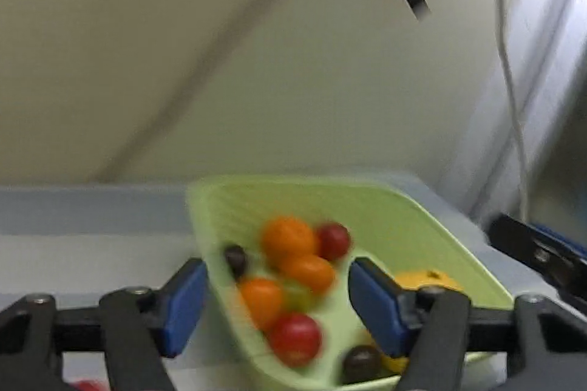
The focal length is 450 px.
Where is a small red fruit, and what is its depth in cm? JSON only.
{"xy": [332, 240], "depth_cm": 31.4}
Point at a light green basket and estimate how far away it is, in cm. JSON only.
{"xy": [426, 225], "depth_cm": 32.7}
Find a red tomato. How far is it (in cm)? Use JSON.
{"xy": [295, 339], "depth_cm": 22.0}
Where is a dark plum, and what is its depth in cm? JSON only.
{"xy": [360, 362], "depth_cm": 21.4}
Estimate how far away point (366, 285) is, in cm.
12.6
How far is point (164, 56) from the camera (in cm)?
33.7
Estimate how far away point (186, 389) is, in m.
0.207
